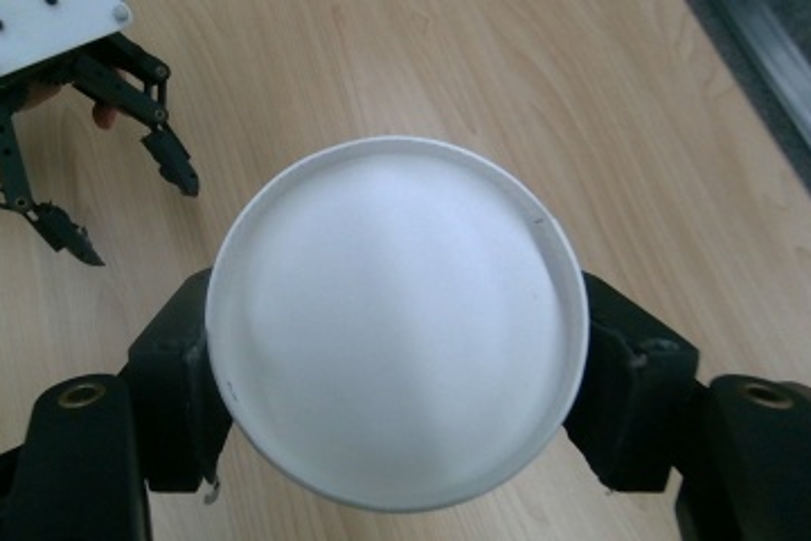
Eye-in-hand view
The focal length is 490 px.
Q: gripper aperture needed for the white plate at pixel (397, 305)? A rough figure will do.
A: 59 mm
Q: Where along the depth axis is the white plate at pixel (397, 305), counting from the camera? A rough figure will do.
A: 79 mm
